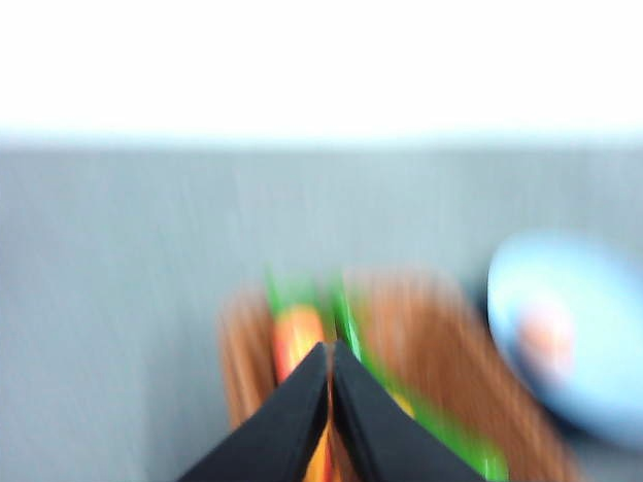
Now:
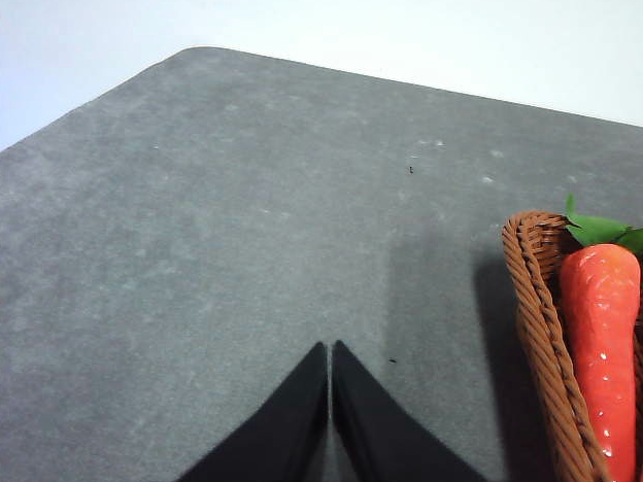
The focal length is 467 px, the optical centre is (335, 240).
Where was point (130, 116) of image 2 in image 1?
out of view
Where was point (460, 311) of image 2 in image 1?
[216, 413]
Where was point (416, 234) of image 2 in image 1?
[176, 340]
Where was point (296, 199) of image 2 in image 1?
[49, 340]
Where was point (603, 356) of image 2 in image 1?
hidden
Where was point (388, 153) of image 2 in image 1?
[148, 251]
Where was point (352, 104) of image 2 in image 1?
[108, 196]
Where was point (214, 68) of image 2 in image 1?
out of view
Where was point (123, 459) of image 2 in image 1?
out of view
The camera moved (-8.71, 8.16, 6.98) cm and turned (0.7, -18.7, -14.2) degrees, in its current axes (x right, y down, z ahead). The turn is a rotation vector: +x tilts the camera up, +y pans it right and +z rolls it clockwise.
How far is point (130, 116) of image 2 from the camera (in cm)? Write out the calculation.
Same point in image 1: out of view, so can't triangulate
Estimated depth ≈ 48.8 cm
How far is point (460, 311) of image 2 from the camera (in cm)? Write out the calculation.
Same point in image 1: (216, 413)
Lens distortion: small
With the camera's turn undone = (216, 413) rotated by (-0.7, 18.7, 14.2) degrees = (331, 397)
Parallax in x = 331 − 460 = -129 px
Pixels from centre = 331 − 335 = -4 px
Depth = (focal length × move right − pixels from centre × move ahead) ÷ parallax = (467 × (-8.71) − (-4) × 6.98) ÷ (-129) = (-4067.57 − (-27.92)) ÷ (-129) = -4039.65 ÷ (-129) = 31.3 cm
